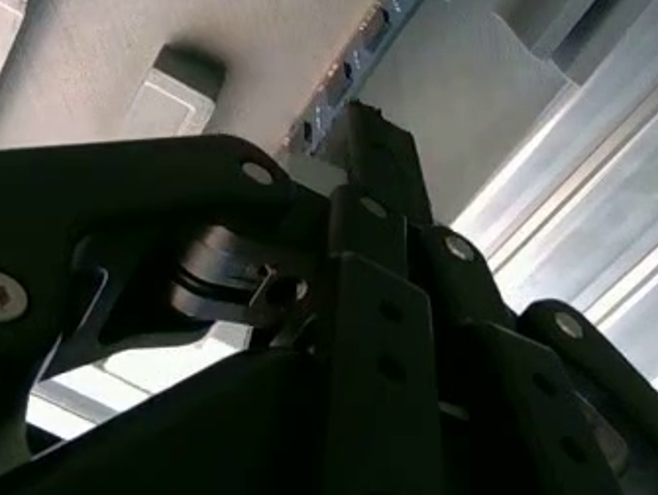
**Question:** Is the distance from the camera to the spot at pixel <360, 260> greater than the distance to the spot at pixel <527, 36>?
(A) Yes (B) No
**Answer:** B

**Question:** Which one is closer up, the spot at pixel <256, 42> or the spot at pixel <55, 419>?
(A) the spot at pixel <55, 419> (B) the spot at pixel <256, 42>
**Answer:** B

**Question:** What's the distance to the spot at pixel <552, 91> from the camera position?
(A) 9.2 cm (B) 19.6 cm
**Answer:** B

**Question:** what depth is the spot at pixel <97, 205> at
(A) 9.5 cm (B) 3.9 cm (C) 14.9 cm (D) 6.1 cm
**Answer:** A

**Question:** Depth reading at the spot at pixel <362, 18>?
(A) 18.3 cm (B) 4.6 cm (C) 9.2 cm
**Answer:** A

